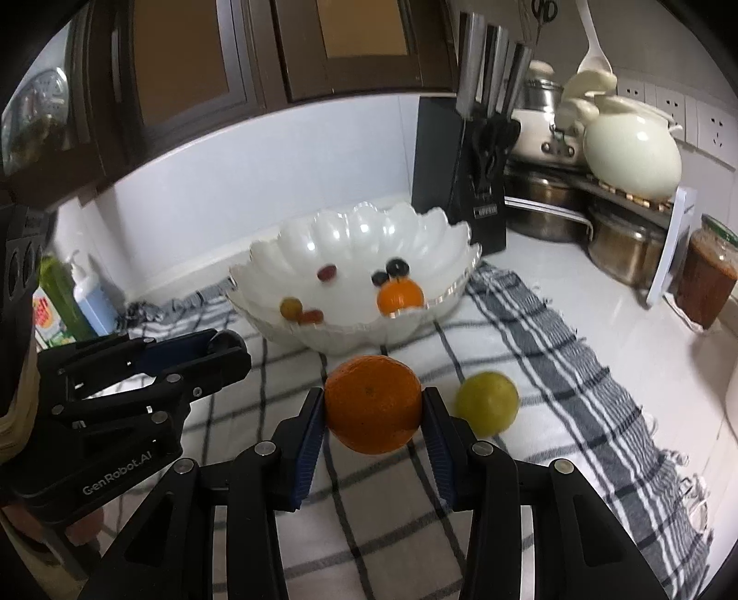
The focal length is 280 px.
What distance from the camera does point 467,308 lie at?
302mm

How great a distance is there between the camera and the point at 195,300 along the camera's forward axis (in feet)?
1.31

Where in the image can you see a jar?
[706,277]

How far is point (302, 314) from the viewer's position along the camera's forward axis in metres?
0.30

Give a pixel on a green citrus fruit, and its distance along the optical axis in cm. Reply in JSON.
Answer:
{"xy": [487, 403], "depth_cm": 17.0}

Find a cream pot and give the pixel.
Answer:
(632,153)

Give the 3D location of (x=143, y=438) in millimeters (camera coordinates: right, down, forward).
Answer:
(-75, 40, 64)

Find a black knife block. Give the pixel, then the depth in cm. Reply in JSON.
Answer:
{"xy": [457, 185], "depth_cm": 32.1}

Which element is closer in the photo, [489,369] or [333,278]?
[489,369]

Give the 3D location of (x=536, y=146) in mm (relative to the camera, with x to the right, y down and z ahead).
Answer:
(251, -263, 327)

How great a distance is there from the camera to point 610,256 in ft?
0.97

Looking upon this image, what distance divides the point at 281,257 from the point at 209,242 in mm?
157

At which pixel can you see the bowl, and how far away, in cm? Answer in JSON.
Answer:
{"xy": [360, 231], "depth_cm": 41.1}

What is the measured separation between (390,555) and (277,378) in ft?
0.62

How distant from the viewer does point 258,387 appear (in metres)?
0.26

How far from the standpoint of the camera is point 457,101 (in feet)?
0.80

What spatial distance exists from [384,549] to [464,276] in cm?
21.2

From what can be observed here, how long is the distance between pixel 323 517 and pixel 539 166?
494mm

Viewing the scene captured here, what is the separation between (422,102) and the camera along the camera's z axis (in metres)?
0.30

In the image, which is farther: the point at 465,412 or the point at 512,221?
the point at 512,221

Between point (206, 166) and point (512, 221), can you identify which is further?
point (512, 221)

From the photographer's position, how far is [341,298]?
338mm
